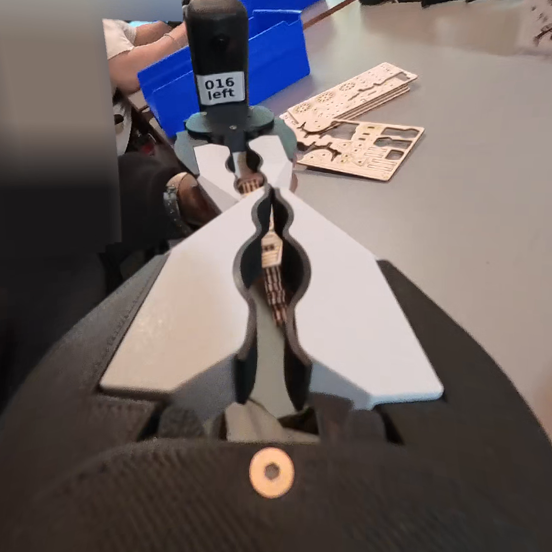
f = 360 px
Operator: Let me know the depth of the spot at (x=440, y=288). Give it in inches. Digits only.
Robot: 10.6
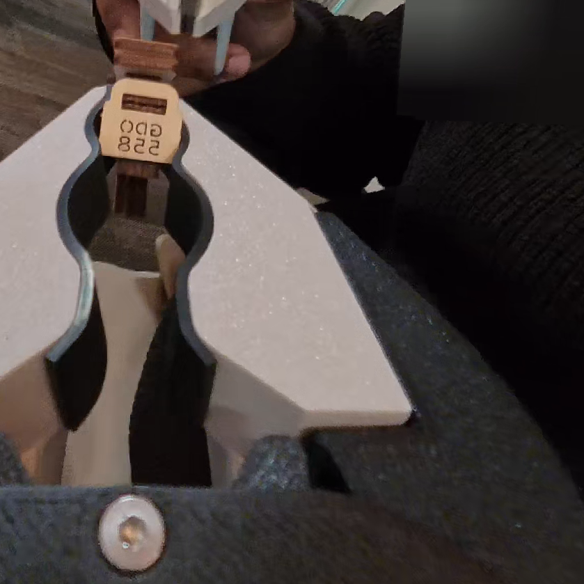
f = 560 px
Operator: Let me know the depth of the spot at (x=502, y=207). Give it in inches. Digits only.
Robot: 10.1
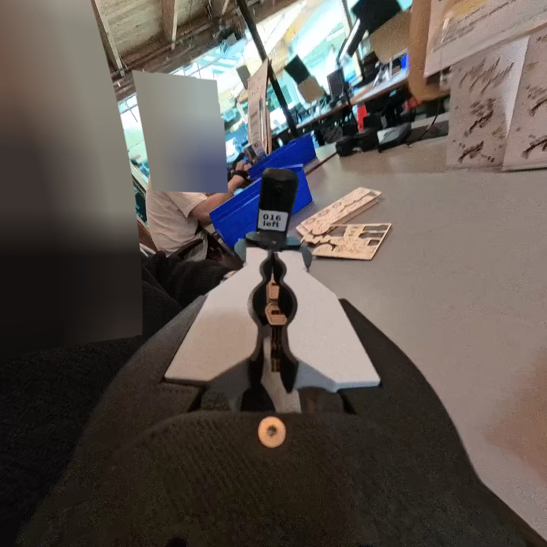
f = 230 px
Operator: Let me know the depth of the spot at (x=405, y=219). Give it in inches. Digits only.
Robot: 15.3
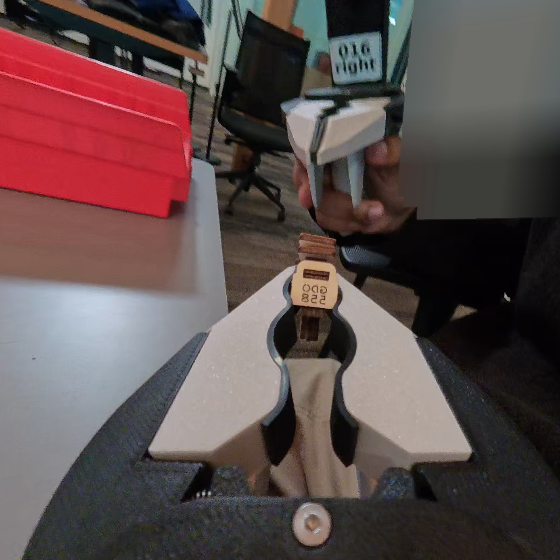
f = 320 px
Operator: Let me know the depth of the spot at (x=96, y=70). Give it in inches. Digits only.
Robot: 18.3
